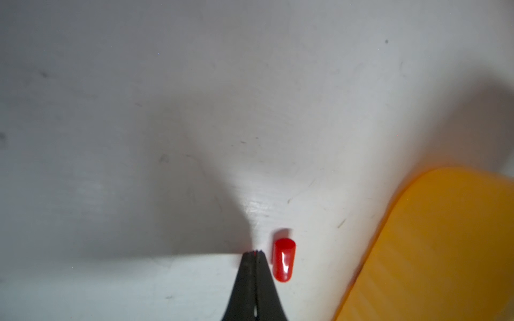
left or right to line up w/ the sleeve near x=284, y=260?
1) left
2) right

2

the depth at the sleeve near x=284, y=260?
1) 52 millimeters
2) 205 millimeters
3) 26 millimeters
4) 103 millimeters

4

